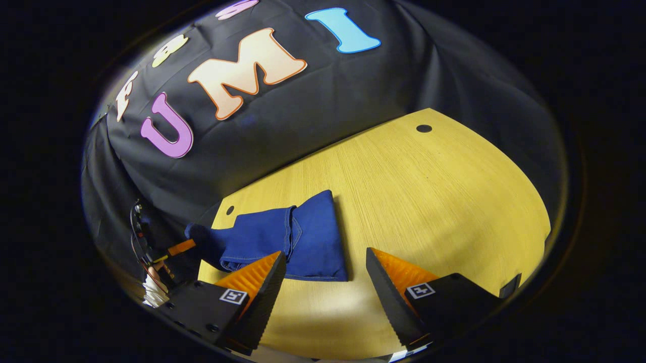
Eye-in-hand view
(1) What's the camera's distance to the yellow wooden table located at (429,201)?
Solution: 281 mm
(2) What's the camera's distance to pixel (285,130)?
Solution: 527 mm
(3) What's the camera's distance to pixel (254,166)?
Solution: 623 mm
